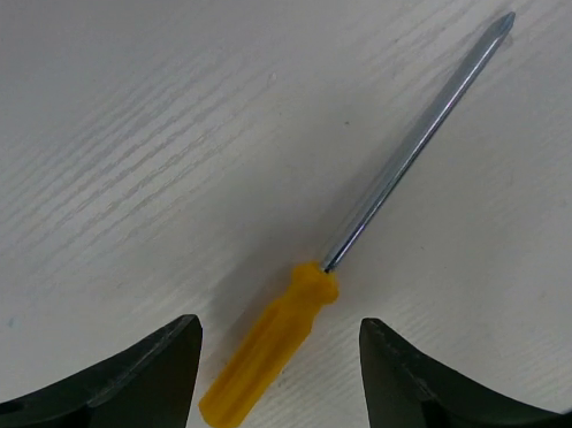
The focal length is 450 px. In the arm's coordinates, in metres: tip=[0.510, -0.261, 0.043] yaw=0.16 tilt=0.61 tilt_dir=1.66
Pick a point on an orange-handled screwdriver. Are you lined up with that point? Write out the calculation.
Orange-handled screwdriver: at (266, 359)
Going straight down, the gripper lands at: (279, 325)
Gap right in the picture ~ -0.004 m
Gap up in the picture ~ -0.012 m
Picture right, in the arm's axes = (cos(yaw), sin(yaw)) = (cos(0.16), sin(0.16)) = (0.987, 0.159)
Picture up, in the arm's axes = (-sin(yaw), cos(yaw)) = (-0.159, 0.987)
Move = gap right * picture right + gap up * picture up = -0.004 * (0.987, 0.159) + (-0.012) * (-0.159, 0.987) = (-0.002, -0.012) m
New position = tip + move = (0.510, -0.261) + (-0.002, -0.012) = (0.508, -0.273) m
Length of the move = sqrt((-0.002)**2 + (-0.012)**2) = 0.012 m
Lined up (within 0.02 m)? 0.012 < 0.02, so yes
